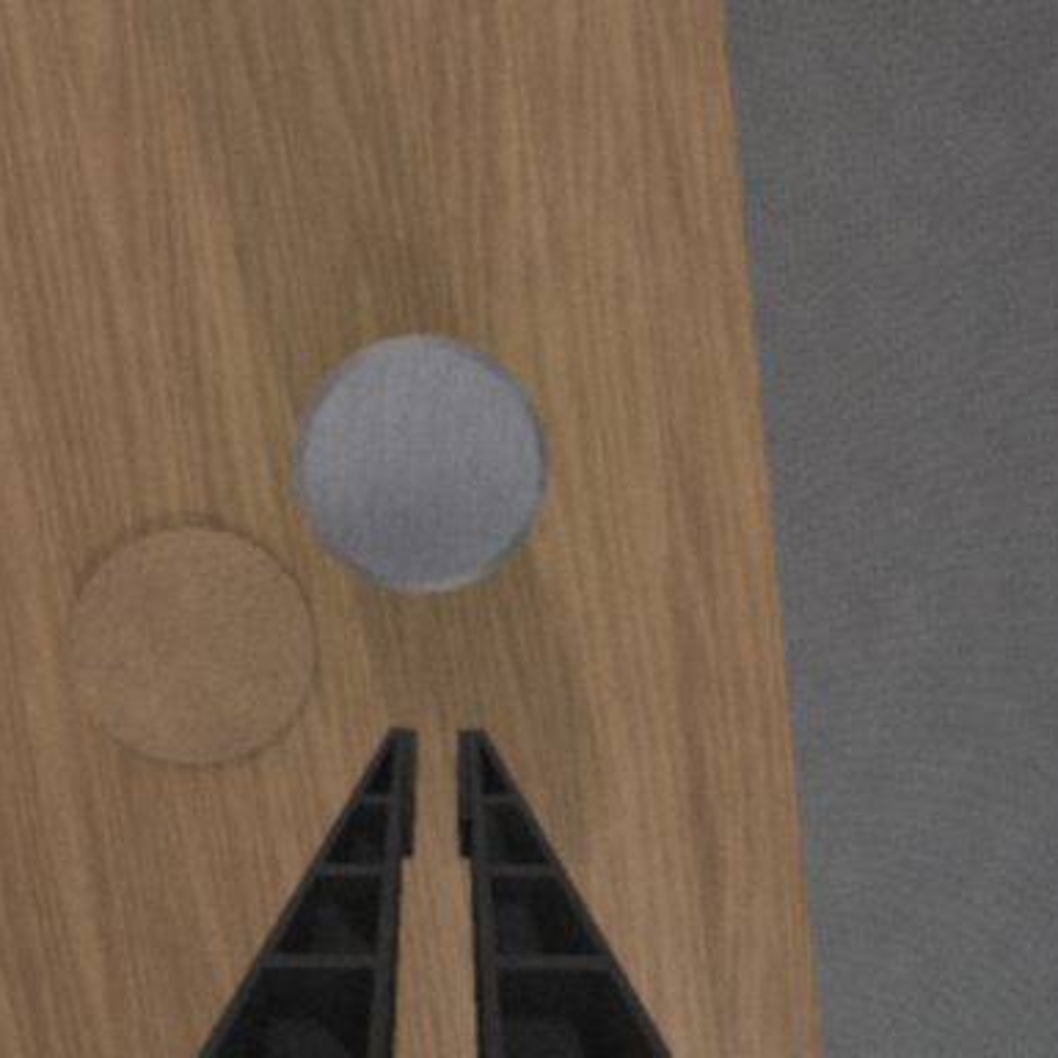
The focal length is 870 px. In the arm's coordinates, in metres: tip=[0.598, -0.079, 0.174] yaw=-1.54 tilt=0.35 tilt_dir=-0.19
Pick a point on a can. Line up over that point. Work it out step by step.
Can: pixel (420, 464)
Going straight down, the gripper lands at: (399, 567)
Offset right in the image ≈ 0.002 m
Offset up in the image ≈ 0.047 m
Image right, in the arm's axes = (cos(yaw), sin(yaw)) = (cos(-1.54), sin(-1.54)) = (0.031, -1.000)
Image up, in the arm's axes = (-sin(yaw), cos(yaw)) = (1.000, 0.031)
Move = offset right · image right + offset up · image up = 0.002 · (0.031, -1.000) + 0.047 · (1.000, 0.031) = (0.047, -0.001) m
New position = tip + move = (0.598, -0.079) + (0.047, -0.001) = (0.645, -0.080) m
Distance to move = √(0.047² + (-0.001)²) = 0.047 m
Lined up already (within 0.02 m)? 0.047 ≥ 0.02, so no
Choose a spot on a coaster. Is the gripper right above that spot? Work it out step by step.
Coaster: pixel (191, 646)
Going straight down, the gripper lands at: (399, 567)
Offset right in the image ≈ -0.084 m
Offset up in the image ≈ -0.030 m
Image right, in the arm's axes = (cos(yaw), sin(yaw)) = (cos(-1.54), sin(-1.54)) = (0.031, -1.000)
Image up, in the arm's axes = (-sin(yaw), cos(yaw)) = (1.000, 0.031)
Move = offset right · image right + offset up · image up = -0.084 · (0.031, -1.000) + (-0.030) · (1.000, 0.031) = (-0.033, 0.083) m
New position = tip + move = (0.598, -0.079) + (-0.033, 0.083) = (0.565, 0.004) m
Distance to move = √((-0.033)² + 0.083²) = 0.089 m
Lined up (within 0.02 m)? 0.089 ≥ 0.02, so no
